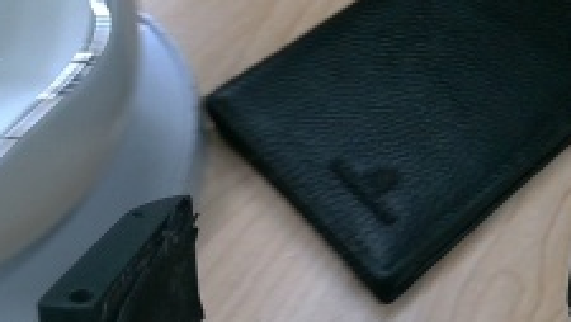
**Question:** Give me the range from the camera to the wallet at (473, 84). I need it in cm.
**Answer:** 18.3 cm

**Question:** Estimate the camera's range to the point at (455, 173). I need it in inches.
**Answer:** 6.6 in

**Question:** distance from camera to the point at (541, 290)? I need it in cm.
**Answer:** 15.8 cm

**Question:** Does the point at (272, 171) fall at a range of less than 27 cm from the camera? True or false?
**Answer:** true

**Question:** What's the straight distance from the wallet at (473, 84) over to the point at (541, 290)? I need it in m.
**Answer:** 0.070 m

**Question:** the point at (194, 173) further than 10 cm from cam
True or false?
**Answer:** true

